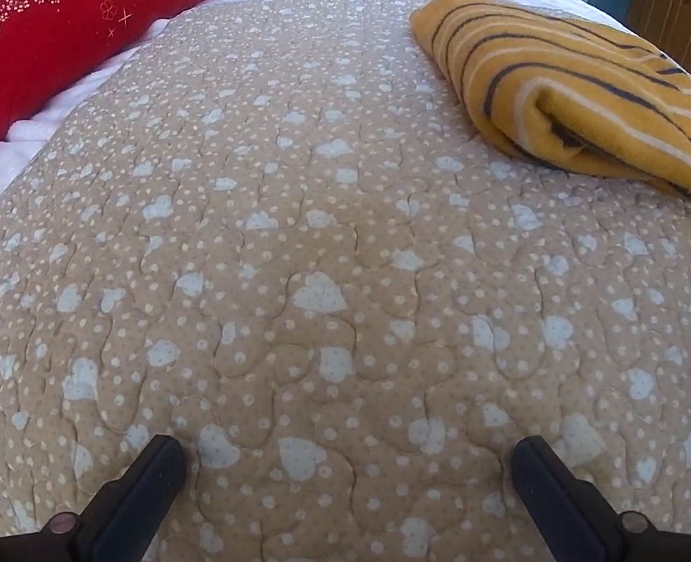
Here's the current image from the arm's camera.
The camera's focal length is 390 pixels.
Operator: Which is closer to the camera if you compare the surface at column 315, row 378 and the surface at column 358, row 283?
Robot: surface at column 315, row 378
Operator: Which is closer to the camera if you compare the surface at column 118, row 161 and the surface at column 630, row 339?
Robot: surface at column 630, row 339
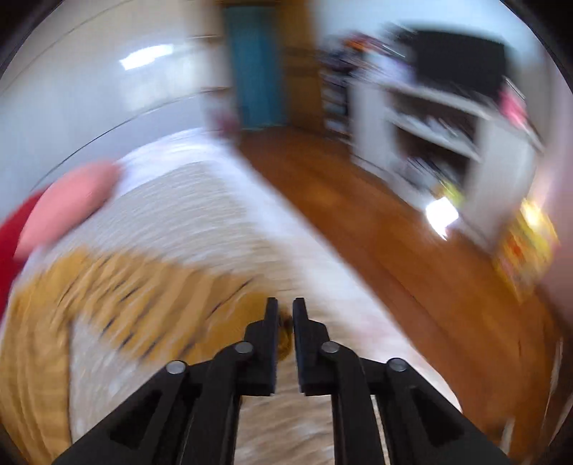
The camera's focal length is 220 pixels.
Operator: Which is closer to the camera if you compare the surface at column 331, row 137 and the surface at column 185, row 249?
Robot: surface at column 185, row 249
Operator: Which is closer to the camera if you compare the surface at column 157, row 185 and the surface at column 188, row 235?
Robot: surface at column 188, row 235
